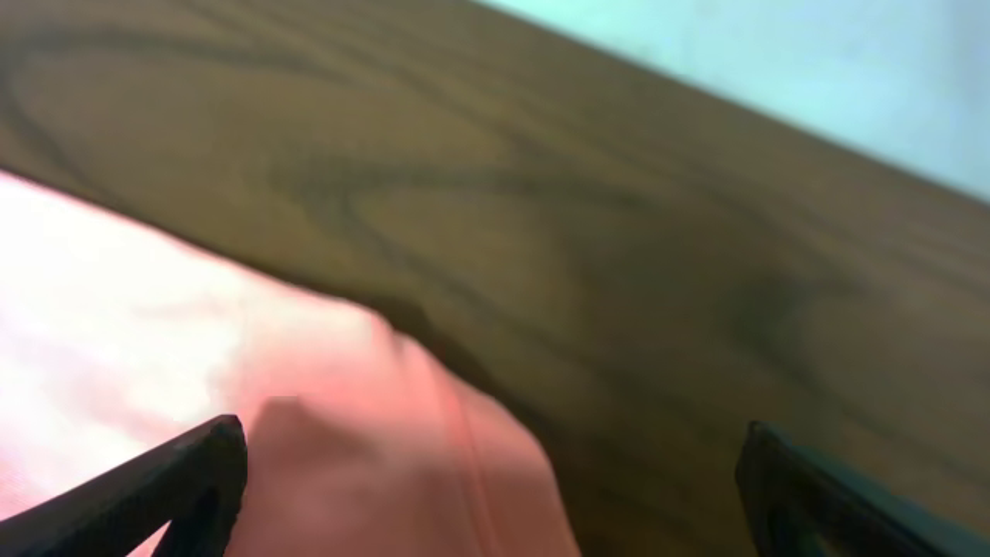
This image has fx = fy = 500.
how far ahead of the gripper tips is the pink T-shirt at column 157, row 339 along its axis 1.2 inches
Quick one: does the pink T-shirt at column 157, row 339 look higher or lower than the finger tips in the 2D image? higher
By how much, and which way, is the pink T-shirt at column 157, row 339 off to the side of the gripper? left by 3.1 inches
